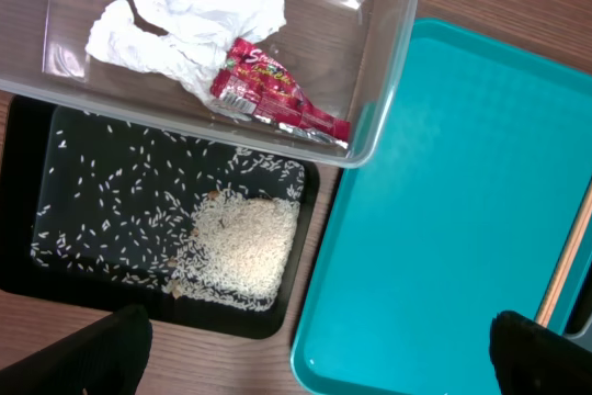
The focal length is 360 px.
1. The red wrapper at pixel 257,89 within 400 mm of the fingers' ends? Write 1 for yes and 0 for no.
1
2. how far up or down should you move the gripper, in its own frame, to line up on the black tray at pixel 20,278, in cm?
14.9 cm down.
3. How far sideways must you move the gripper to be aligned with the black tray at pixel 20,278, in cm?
29.6 cm to the left.
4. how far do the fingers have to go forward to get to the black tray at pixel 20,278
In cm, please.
20.4 cm.
